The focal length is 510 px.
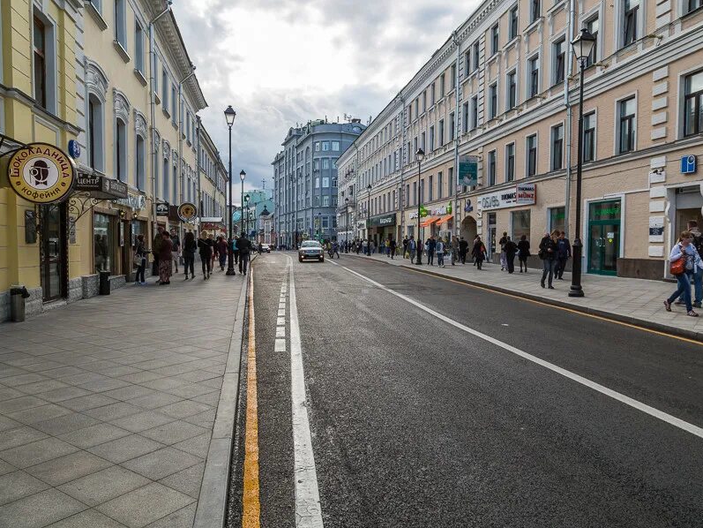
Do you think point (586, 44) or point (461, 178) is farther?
point (461, 178)

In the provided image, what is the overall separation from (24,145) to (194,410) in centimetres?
643

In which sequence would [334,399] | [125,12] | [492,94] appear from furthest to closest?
[492,94], [125,12], [334,399]

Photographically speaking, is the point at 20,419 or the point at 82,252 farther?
the point at 82,252

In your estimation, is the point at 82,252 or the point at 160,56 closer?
the point at 82,252

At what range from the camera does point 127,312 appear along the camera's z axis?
424 inches

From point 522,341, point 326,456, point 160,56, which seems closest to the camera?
point 326,456

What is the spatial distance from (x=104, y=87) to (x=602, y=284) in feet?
53.3

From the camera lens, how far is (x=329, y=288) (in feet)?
53.8

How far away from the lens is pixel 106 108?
15245 millimetres

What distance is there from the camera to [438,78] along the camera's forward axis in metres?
39.0

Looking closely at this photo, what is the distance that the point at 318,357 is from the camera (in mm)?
6784

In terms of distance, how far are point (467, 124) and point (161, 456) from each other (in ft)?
109

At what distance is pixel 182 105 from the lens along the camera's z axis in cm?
3092

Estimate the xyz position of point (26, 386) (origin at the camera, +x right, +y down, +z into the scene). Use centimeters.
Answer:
(-326, 122, 526)

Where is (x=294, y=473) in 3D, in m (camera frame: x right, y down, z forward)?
(-0.38, 1.39, 3.43)

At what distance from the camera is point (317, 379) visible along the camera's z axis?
5.72 meters

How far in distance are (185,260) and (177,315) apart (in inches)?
425

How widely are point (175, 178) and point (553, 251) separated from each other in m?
20.8

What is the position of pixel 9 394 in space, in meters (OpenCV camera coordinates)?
(-3.25, 1.24, 5.00)

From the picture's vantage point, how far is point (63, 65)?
11.6 m

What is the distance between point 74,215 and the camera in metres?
12.5

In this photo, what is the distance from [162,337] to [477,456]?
574 centimetres
